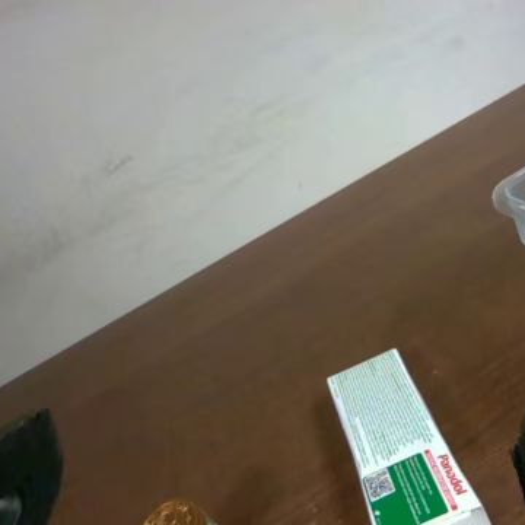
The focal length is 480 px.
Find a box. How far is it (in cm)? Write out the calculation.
Position in the image: (413, 480)
Edges: (358, 476), (439, 435)
Span in the image = sqrt((439 - 358)**2 + (476 - 435)**2) = 91 px
Real span ~ 4.8 cm
Depth = focal length * real span / span in the image = 480 * 4.8 / 91 = 25.3 cm
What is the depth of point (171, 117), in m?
0.557
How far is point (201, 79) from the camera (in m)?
0.549
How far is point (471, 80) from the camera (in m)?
0.629
